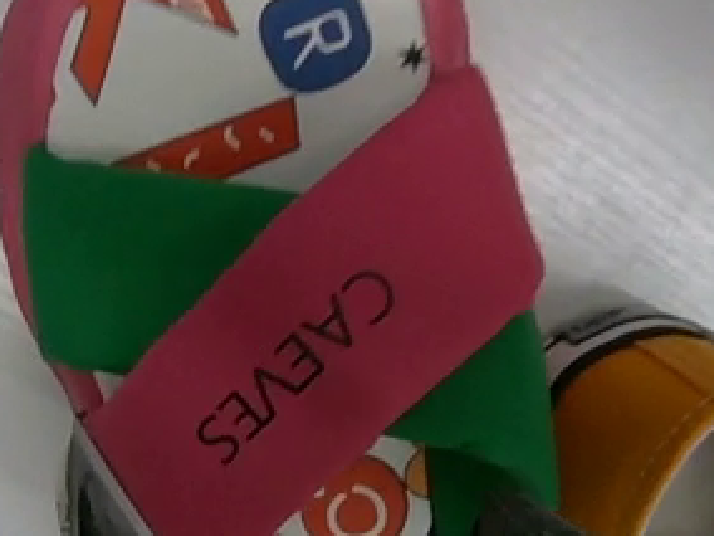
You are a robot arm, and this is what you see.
Depth reading at the point at (496,481)? Measure in m. -> Around 0.191 m.
Depth reading at the point at (607,129)? Measure in m. -> Around 0.259 m.
Depth reading at the point at (408,393)? Measure in m. -> Around 0.176 m.
Depth reading at the point at (242,195)? Measure in m. -> Around 0.196 m.
Depth reading at the point at (348,227)? Measure in m. -> Around 0.180 m.
